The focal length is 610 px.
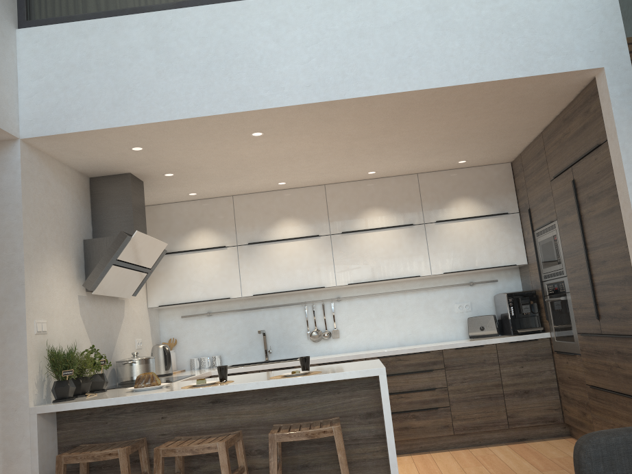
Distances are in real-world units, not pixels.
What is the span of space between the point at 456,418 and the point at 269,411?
82.4 inches

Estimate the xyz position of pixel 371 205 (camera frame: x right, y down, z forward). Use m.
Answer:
(0.51, -0.29, 5.56)

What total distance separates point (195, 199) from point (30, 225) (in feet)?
6.92

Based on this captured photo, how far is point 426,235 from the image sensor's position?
18.0ft

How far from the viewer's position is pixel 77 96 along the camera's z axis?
12.0 feet

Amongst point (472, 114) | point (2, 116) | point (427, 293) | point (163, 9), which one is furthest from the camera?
point (427, 293)

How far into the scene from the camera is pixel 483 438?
500 cm

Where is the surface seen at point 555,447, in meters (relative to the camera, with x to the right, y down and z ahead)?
(1.83, 1.61, 4.63)

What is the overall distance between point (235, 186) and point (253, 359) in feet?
5.42

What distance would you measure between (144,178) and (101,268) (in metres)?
0.91

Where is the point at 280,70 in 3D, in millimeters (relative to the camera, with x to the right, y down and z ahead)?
(-213, -989, 3594)

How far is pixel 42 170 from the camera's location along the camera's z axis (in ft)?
12.7

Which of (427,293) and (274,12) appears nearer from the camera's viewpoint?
(274,12)

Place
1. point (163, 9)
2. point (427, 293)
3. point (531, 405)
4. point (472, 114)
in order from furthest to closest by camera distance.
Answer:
point (427, 293) → point (531, 405) → point (472, 114) → point (163, 9)

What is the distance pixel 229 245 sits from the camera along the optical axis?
220 inches

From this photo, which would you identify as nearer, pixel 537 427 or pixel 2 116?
pixel 2 116

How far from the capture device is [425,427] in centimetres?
500

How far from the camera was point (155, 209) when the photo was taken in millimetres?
5673

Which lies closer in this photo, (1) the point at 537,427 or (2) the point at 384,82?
(2) the point at 384,82

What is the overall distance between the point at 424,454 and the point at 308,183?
2.51 m

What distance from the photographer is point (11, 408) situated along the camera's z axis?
3.40m

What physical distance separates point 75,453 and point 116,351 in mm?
1503

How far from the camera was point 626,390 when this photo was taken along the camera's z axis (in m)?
3.71
